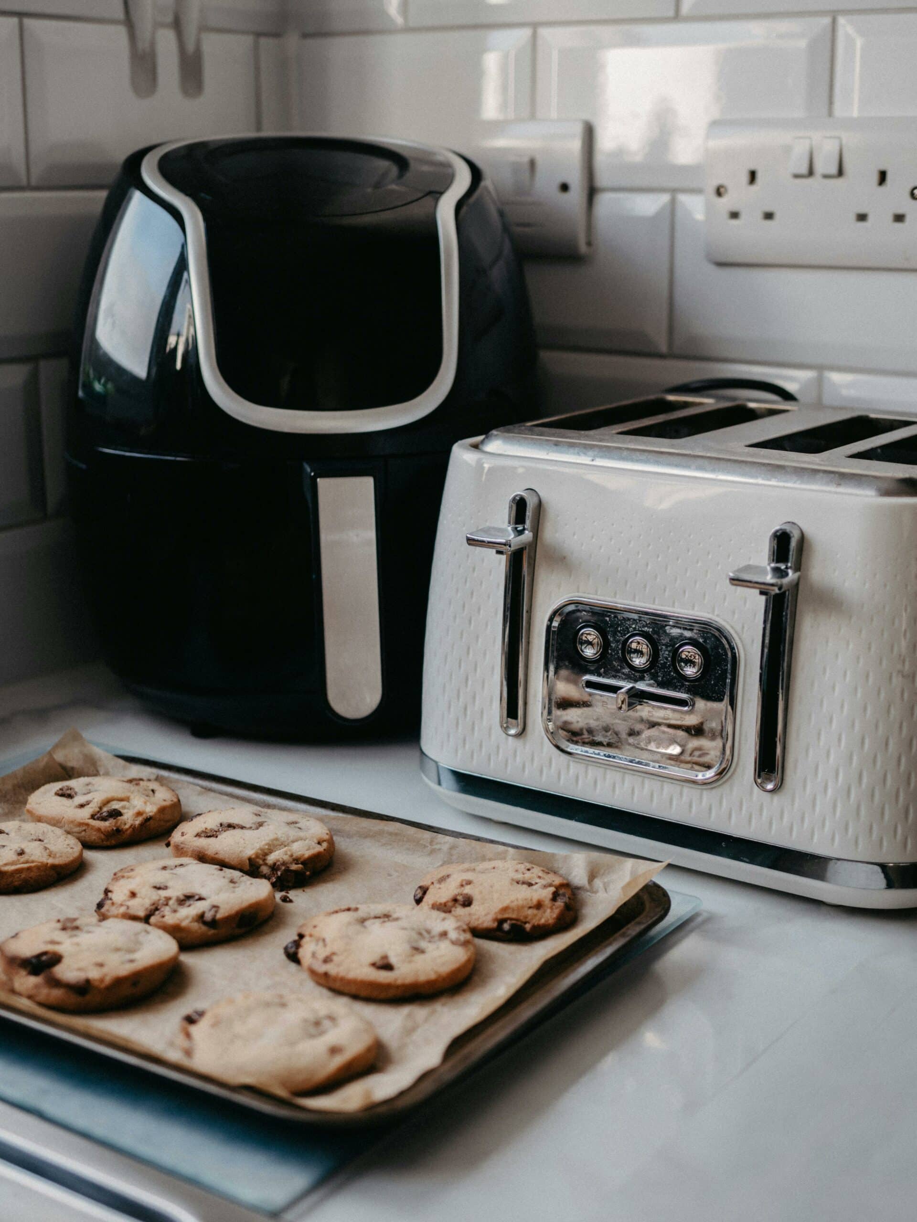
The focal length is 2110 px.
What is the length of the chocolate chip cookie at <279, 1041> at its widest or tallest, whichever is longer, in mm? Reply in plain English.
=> Looks like 79 mm.
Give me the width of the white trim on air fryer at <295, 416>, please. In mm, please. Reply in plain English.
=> About 163 mm across.
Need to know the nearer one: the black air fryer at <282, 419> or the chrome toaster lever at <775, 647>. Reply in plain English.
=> The chrome toaster lever is nearer the lens.
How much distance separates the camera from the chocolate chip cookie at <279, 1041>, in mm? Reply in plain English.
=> Close to 857 mm.
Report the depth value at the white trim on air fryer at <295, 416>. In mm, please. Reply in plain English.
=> The camera is 1123 mm from the white trim on air fryer at <295, 416>.
